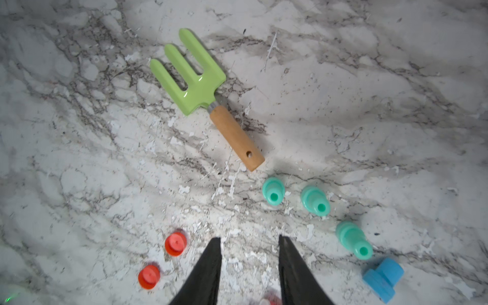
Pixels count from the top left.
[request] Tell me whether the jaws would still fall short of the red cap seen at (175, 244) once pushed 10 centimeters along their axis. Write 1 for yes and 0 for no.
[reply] 0
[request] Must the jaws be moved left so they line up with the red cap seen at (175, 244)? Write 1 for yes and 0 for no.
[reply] 1
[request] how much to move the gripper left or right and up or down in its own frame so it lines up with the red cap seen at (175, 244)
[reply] 9.3 centimeters to the left; 11.3 centimeters down
